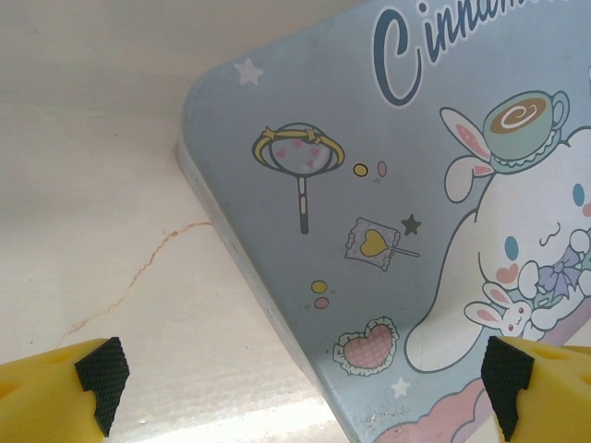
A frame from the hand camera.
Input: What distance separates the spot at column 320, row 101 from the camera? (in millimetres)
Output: 85mm
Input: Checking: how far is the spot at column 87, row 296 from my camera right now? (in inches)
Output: 5.4in
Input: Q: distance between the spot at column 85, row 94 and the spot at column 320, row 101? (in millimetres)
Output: 97mm
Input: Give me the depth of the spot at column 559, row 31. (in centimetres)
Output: 10.9cm
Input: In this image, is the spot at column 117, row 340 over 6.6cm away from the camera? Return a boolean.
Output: True
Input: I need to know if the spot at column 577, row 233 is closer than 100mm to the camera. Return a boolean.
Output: False
